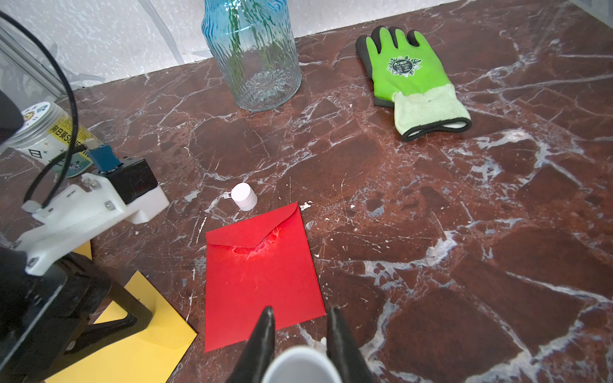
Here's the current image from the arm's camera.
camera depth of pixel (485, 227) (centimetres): 19.3
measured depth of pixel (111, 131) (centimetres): 42.6
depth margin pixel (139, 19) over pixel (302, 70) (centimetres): 9.8
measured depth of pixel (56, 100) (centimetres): 61.8
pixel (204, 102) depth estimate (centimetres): 40.6
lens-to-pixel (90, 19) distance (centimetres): 49.4
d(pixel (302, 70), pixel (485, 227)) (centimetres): 34.9
